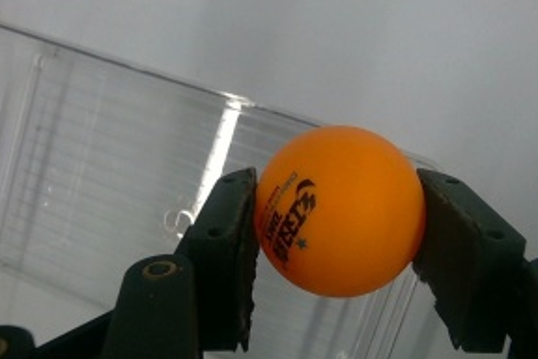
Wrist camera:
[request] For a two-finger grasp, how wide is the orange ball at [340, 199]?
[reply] 1.4 inches
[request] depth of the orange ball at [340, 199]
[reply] 2.9 inches
